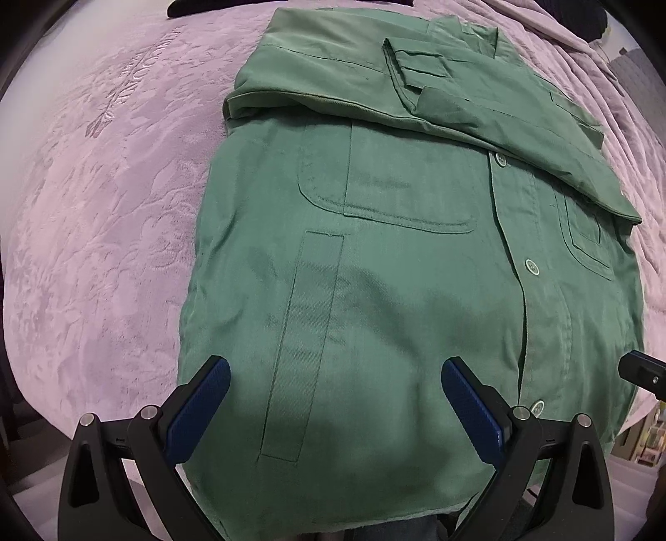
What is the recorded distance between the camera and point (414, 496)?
0.114m

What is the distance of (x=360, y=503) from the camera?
11.4 centimetres
